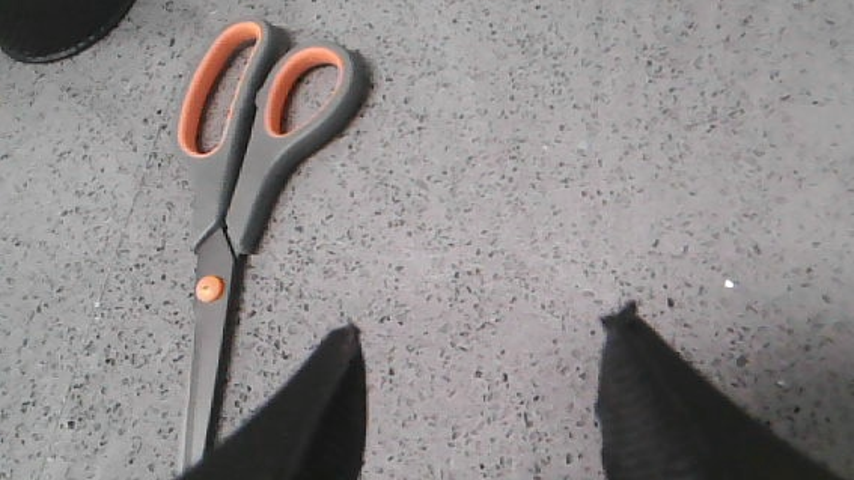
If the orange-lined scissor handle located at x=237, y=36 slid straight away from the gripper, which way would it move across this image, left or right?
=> left
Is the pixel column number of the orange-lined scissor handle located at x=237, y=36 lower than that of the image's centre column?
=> yes
